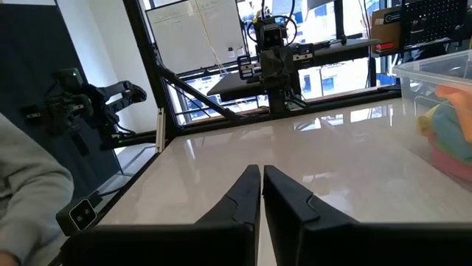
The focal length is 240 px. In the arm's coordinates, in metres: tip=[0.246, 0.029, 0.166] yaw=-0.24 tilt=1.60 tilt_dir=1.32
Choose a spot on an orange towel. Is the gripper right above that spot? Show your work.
Orange towel: pixel (459, 97)
Going straight down, the gripper lands: below the image
Error right in the image ≈ 0.257 m
Error up in the image ≈ 0.194 m
Image right, in the arm's axes = (cos(yaw), sin(yaw)) = (cos(-0.24), sin(-0.24)) = (0.971, -0.238)
Image up, in the arm's axes = (-sin(yaw), cos(yaw)) = (0.238, 0.971)
Move = error right · image right + error up · image up = 0.257 · (0.971, -0.238) + 0.194 · (0.238, 0.971) = (0.296, 0.127) m
Goal = tip + move = (0.246, 0.029) + (0.296, 0.127) = (0.542, 0.156) m
Distance to move = √(0.296² + 0.127²) = 0.322 m
Lined up (within 0.02 m)? 0.322 ≥ 0.02, so no
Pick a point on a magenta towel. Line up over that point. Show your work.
Magenta towel: pixel (446, 163)
Going straight down, the gripper lands: below the image
Error right in the image ≈ 0.265 m
Error up in the image ≈ 0.213 m
Image right, in the arm's axes = (cos(yaw), sin(yaw)) = (cos(-0.24), sin(-0.24)) = (0.971, -0.238)
Image up, in the arm's axes = (-sin(yaw), cos(yaw)) = (0.238, 0.971)
Move = error right · image right + error up · image up = 0.265 · (0.971, -0.238) + 0.213 · (0.238, 0.971) = (0.308, 0.144) m
Goal = tip + move = (0.246, 0.029) + (0.308, 0.144) = (0.554, 0.173) m
Distance to move = √(0.308² + 0.144²) = 0.340 m
Lined up to begin with (within 0.02 m)? 0.340 ≥ 0.02, so no
